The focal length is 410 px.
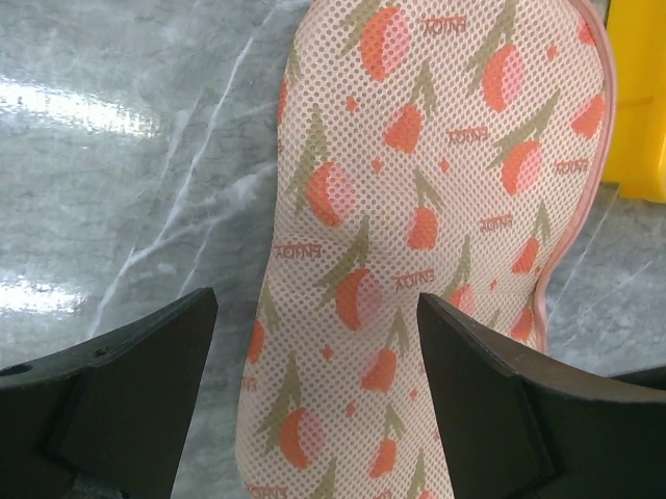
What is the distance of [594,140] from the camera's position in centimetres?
22.2

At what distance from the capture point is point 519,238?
0.23 meters

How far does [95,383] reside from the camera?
0.249 ft

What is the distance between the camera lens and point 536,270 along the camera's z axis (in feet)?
0.79

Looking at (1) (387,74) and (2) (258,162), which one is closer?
(1) (387,74)

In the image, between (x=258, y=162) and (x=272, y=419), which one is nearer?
(x=272, y=419)

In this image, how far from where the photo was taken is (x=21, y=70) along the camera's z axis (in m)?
0.17

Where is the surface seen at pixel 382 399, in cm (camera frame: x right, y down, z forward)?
(2.5, 7.4, 20.3)

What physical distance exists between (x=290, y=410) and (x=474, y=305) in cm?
11.2

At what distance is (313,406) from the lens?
0.628 feet

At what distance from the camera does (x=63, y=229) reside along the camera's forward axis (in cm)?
18.3

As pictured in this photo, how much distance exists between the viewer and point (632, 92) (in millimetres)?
270

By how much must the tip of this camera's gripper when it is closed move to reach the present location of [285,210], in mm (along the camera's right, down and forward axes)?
(-14, -36, 30)

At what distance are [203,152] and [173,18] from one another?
0.201 ft

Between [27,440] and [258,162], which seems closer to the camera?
[27,440]

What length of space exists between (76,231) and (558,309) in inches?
13.10

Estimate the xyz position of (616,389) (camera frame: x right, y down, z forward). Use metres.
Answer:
(0.047, 0.023, 0.066)

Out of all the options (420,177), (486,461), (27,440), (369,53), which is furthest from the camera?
(420,177)

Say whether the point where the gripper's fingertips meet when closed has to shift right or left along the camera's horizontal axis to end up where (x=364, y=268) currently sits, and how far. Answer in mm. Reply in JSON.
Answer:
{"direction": "right", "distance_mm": 22}

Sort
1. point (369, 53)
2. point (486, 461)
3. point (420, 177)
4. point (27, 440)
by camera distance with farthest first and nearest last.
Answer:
point (420, 177) > point (369, 53) > point (486, 461) > point (27, 440)

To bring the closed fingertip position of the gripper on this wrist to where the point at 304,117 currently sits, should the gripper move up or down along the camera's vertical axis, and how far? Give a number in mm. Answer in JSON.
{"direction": "up", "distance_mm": 74}

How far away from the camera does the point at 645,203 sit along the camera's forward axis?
345 millimetres

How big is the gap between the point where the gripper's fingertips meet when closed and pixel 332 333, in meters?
0.05

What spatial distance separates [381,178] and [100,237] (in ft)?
0.44

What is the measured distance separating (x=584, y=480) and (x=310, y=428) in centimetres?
15.2

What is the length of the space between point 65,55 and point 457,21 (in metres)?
0.17

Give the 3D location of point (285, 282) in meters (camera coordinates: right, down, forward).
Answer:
(-0.021, 0.014, 0.186)
